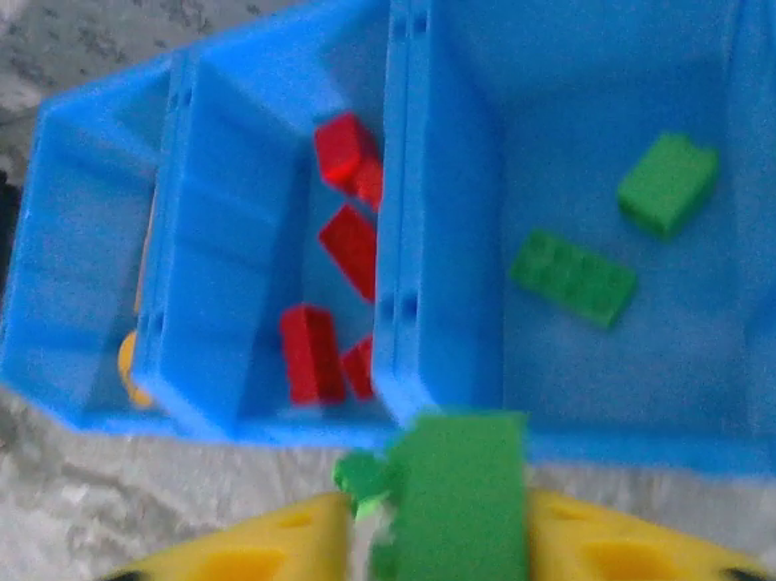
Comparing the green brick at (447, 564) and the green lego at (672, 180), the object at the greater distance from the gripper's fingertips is the green lego.
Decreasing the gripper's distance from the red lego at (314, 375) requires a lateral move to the left.
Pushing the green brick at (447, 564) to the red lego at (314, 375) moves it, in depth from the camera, farther
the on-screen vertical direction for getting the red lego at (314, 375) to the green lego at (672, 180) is up
